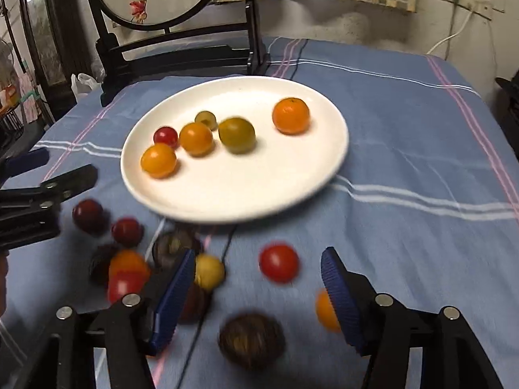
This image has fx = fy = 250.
Judging by the image, how wide do you think the large red tomato located at (x=278, y=260) is? Roughly is fine. Spell it out. One inch
Can you tell me whether the large red tomato located at (x=278, y=260) or the orange located at (x=292, y=117) is closer to the camera? The large red tomato
